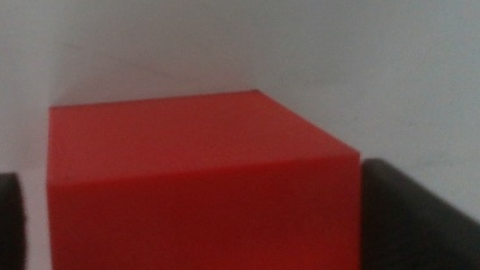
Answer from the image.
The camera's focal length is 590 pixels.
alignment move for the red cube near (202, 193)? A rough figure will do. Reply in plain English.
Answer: Lining up the fingers on the red cube near (202, 193) means moving them 0 millimeters right and 16 millimeters up.
